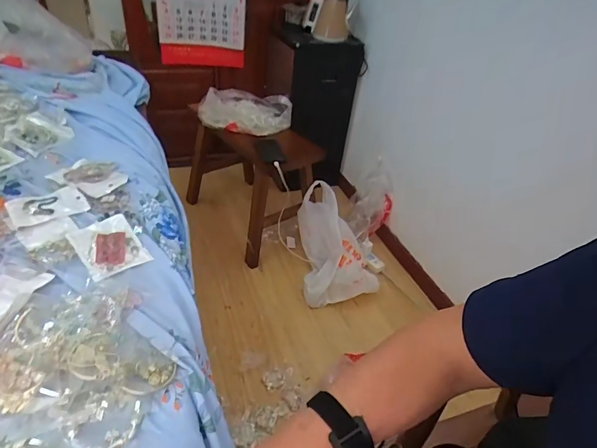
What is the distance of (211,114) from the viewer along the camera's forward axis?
139.4 centimetres

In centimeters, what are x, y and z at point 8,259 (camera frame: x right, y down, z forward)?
(-37.2, 4.5, 49.7)

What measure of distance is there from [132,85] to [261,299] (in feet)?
2.619

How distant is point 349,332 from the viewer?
1356mm

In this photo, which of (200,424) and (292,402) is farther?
(292,402)

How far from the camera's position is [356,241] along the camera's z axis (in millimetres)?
1562

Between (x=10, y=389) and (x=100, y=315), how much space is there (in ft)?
0.351

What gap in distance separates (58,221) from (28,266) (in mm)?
95

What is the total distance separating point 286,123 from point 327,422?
3.997 feet

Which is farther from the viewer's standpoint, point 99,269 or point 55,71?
point 55,71

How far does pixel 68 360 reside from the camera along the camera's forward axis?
37.3 cm

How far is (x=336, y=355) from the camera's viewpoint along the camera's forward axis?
1304 mm

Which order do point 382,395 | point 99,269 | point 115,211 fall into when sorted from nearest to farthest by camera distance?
point 382,395 < point 99,269 < point 115,211

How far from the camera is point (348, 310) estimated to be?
140.2cm

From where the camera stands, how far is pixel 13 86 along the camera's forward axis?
889mm

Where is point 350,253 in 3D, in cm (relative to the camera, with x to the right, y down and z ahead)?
(19.4, 11.0, 143.0)

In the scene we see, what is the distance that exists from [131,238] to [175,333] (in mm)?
175

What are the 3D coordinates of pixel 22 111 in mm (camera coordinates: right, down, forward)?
(-585, -238, 822)

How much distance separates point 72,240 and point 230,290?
2.953 feet

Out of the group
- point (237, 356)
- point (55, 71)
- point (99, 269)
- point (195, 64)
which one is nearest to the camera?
point (99, 269)

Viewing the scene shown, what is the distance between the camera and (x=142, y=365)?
394mm

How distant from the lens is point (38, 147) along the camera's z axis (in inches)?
27.92

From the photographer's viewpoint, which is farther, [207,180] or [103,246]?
[207,180]
